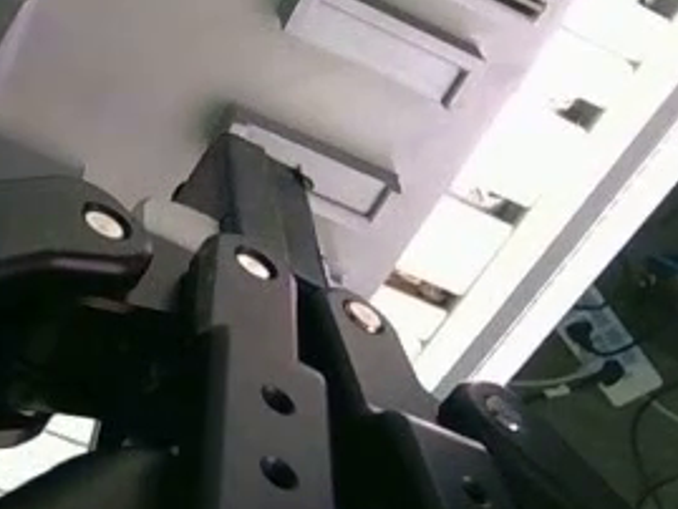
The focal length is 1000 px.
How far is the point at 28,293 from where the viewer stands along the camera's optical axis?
0.103m

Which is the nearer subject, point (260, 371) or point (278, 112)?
point (260, 371)

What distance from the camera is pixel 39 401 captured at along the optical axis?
0.108 m

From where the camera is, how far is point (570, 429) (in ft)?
4.958

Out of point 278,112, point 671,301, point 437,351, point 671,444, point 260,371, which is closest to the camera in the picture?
point 260,371

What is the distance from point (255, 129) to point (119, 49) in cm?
4.7

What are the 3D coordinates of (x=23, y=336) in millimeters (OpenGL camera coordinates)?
(-34, -9, -106)

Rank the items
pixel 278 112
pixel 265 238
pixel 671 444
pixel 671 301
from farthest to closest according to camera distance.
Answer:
pixel 671 444
pixel 671 301
pixel 278 112
pixel 265 238

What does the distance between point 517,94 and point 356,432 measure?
8.96 inches

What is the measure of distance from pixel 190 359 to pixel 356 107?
0.214 metres

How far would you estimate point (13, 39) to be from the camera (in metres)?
0.275

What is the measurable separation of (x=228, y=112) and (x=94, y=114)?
0.135ft

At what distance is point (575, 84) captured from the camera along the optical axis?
0.322 meters

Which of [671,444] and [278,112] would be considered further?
[671,444]

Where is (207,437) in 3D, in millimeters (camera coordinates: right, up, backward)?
(-12, -16, -88)

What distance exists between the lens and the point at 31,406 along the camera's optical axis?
0.353 ft

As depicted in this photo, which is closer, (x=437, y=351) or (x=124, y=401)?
(x=124, y=401)

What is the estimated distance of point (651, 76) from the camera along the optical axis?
0.324m

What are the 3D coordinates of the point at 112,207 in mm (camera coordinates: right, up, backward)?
(-28, 6, -119)

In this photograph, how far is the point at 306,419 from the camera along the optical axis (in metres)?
0.098

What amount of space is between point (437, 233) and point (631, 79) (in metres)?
0.076

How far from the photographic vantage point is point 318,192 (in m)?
0.315

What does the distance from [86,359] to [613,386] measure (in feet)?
4.638
